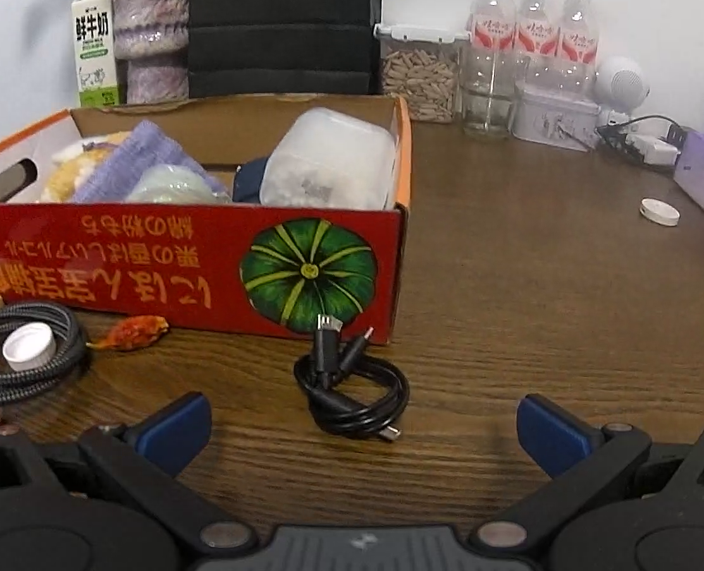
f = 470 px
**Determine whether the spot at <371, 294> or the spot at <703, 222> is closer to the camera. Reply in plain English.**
The spot at <371, 294> is the nearer one.

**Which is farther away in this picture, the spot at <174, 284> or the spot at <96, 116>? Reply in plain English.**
The spot at <96, 116>, it's more distant.

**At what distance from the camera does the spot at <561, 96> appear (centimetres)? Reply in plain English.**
Around 51.0 cm.

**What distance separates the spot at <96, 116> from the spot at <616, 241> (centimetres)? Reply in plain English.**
roughly 47.4 cm

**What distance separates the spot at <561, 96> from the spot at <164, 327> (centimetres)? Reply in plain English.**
~52.5 cm

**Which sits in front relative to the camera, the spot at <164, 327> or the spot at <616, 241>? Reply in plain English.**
The spot at <164, 327> is closer.

